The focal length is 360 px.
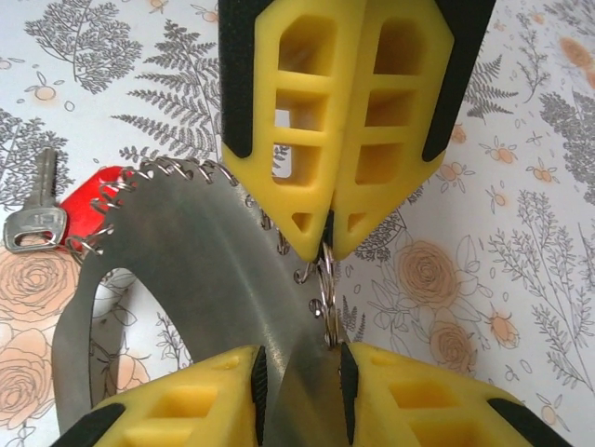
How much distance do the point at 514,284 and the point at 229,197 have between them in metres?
0.20

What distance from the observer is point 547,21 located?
0.37 meters

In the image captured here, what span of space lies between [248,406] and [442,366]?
0.15 meters

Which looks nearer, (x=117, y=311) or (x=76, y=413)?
(x=76, y=413)

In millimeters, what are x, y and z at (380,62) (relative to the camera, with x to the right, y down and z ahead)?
(18, -36, 81)

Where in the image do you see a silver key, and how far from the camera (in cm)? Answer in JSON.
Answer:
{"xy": [37, 219], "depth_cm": 16.0}

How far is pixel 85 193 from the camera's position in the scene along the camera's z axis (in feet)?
0.55

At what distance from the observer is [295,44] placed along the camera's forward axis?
0.236 ft

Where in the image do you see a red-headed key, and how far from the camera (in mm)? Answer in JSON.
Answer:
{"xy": [91, 211], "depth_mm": 162}

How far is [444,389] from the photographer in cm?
6.7

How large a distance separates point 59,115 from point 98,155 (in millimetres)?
30

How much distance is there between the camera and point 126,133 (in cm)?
19.1

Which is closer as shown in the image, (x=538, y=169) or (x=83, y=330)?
(x=83, y=330)

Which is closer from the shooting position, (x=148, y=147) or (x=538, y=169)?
(x=148, y=147)

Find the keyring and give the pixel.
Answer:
(327,296)

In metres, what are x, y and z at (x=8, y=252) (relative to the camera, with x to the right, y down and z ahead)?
(-0.125, 0.013, 0.153)

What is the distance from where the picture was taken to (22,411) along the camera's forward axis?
0.14 meters

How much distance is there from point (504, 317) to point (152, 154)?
220mm

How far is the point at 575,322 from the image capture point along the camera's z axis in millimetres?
226

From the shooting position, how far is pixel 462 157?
0.26m
